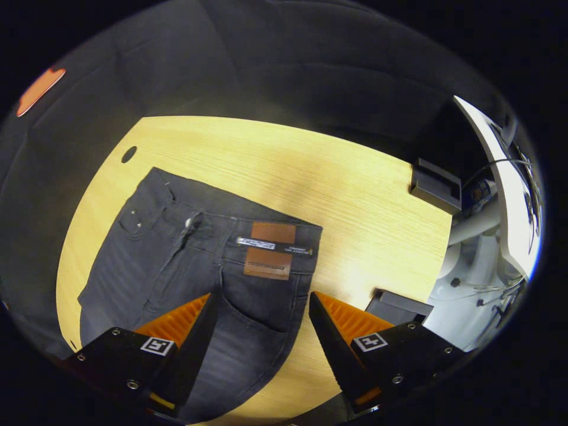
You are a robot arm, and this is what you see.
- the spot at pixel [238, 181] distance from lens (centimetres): 25.2
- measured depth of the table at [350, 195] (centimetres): 22.0
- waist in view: yes
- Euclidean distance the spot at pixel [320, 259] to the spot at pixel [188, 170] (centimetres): 25.1
